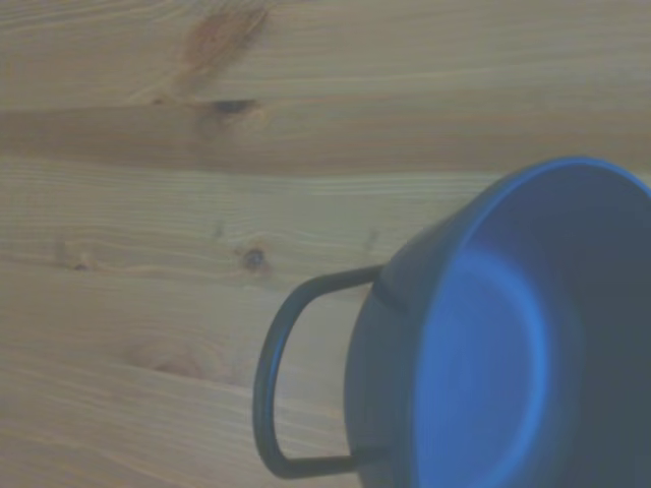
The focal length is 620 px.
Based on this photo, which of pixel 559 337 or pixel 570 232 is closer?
pixel 570 232

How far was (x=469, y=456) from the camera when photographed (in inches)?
8.60

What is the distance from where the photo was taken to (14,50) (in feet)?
1.315

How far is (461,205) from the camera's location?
258mm

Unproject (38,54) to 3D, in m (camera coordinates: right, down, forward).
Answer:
(-0.176, -0.120, 0.390)

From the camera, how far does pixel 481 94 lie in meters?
0.260

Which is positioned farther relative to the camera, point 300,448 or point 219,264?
point 219,264

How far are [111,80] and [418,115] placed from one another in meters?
0.187

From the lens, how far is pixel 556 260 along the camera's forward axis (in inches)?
8.53

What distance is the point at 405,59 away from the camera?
27.8 cm

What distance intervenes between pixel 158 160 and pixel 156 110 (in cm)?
2.8

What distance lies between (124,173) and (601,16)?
244 millimetres

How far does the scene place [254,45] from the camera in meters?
0.316

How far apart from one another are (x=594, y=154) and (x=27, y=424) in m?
0.323

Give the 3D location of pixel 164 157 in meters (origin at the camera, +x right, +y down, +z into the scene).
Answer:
(-0.085, -0.048, 0.334)

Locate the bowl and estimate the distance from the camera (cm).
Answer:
(509, 347), 22.8 cm

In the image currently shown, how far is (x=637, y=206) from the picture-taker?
0.606ft
